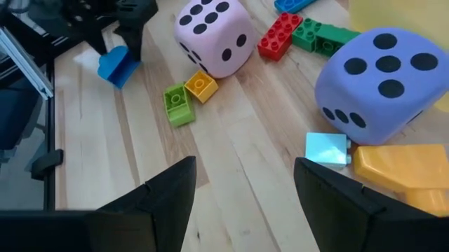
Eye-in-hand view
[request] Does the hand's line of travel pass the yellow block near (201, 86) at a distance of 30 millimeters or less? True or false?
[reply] False
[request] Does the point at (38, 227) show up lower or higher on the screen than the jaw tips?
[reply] Lower
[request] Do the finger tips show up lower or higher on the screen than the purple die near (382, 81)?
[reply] Lower
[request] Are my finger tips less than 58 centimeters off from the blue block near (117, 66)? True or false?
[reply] True
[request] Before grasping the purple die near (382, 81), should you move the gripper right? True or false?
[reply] True
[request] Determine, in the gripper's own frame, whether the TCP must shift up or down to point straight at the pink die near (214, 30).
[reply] Up
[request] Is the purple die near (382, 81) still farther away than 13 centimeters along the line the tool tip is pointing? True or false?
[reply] False
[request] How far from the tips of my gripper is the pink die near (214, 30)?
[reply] 20.1 centimeters
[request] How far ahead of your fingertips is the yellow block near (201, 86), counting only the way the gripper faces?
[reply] 20.7 centimeters
